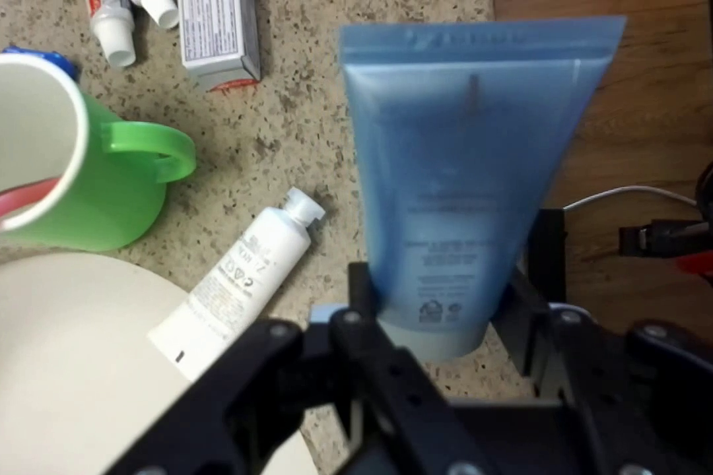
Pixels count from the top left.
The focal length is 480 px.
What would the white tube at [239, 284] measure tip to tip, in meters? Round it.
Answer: 0.11
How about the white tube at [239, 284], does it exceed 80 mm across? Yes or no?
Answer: No
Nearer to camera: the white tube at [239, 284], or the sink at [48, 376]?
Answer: white tube
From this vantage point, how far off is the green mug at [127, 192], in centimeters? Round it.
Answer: 23
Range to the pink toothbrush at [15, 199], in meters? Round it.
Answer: 0.20
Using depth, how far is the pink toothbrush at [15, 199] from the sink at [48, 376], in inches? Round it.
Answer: 5
